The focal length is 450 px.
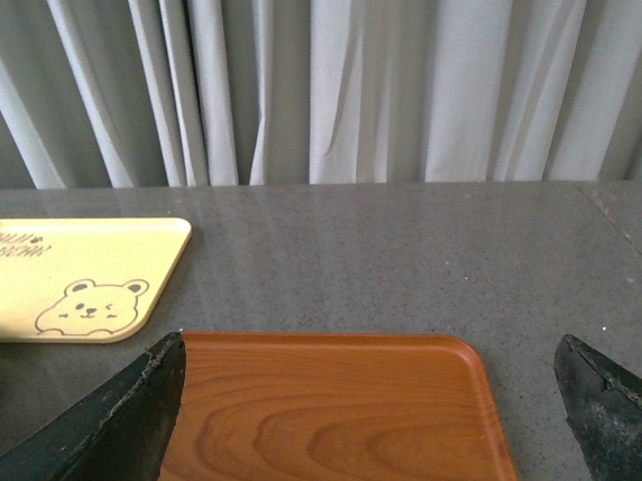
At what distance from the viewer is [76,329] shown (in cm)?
46.0

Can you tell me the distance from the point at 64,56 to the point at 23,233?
265mm

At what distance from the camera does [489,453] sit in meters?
0.327

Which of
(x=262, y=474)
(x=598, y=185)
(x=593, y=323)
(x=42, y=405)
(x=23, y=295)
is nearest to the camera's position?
(x=262, y=474)

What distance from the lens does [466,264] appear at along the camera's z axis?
53.4 centimetres

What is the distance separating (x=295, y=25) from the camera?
603mm

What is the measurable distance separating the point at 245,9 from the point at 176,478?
1.814ft

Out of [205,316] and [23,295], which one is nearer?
[205,316]

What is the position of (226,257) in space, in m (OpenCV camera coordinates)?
(-0.118, 0.021, 0.563)

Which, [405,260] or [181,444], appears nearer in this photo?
[181,444]

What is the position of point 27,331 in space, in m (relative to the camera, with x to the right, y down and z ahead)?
(-0.300, 0.093, 0.460)

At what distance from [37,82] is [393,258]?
59.1 centimetres

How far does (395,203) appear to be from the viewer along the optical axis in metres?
0.672

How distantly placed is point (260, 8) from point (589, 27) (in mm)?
426

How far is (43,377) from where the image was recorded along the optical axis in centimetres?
41.1

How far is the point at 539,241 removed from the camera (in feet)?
1.863

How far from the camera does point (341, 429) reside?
1.147 feet

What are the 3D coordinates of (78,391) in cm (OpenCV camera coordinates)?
(-21.4, 13.4, 39.6)

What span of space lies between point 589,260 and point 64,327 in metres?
0.596

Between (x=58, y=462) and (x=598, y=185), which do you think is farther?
(x=598, y=185)

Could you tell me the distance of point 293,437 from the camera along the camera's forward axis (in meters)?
0.346

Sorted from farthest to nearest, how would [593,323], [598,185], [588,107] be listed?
[598,185] > [588,107] > [593,323]

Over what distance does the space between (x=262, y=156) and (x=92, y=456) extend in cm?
65.2
